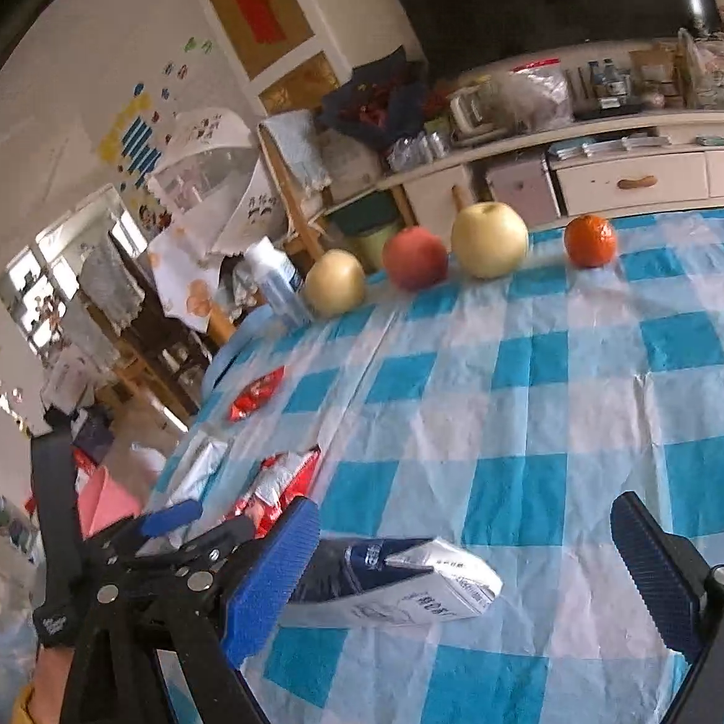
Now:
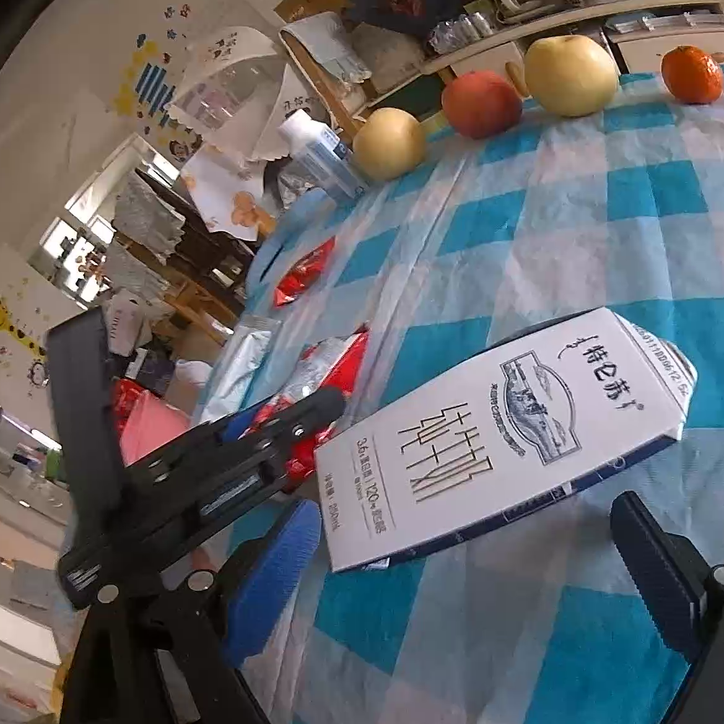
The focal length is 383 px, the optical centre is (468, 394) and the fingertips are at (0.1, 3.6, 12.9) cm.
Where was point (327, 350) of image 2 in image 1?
[289, 462]
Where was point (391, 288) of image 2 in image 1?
[327, 426]
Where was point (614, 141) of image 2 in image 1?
[512, 309]
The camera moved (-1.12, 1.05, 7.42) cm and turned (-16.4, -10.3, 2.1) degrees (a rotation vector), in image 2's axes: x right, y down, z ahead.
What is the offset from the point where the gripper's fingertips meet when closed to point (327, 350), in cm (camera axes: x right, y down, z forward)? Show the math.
Same point in image 1: (289, 462)
Lens distortion: too large to triangulate
Depth by eye ≈ 20.3 cm
Right of the camera ≈ -7.9 cm
Down from the camera ≈ -2.5 cm
From the fingertips = (right, down, depth) - fingertips = (-7.9, -2.5, 20.3) - (0.1, 3.6, 12.9) = (-8.0, -6.1, 7.4) cm
Between the fingers? no
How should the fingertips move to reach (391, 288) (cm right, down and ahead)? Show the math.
Same point in image 1: (327, 426)
Lens distortion: too large to triangulate
Depth by eye ≈ 24.5 cm
Right of the camera ≈ -5.2 cm
Down from the camera ≈ -7.0 cm
From the fingertips = (right, down, depth) - fingertips = (-5.2, -7.0, 24.5) - (0.1, 3.6, 12.9) = (-5.3, -10.6, 11.6) cm
Between the fingers? no
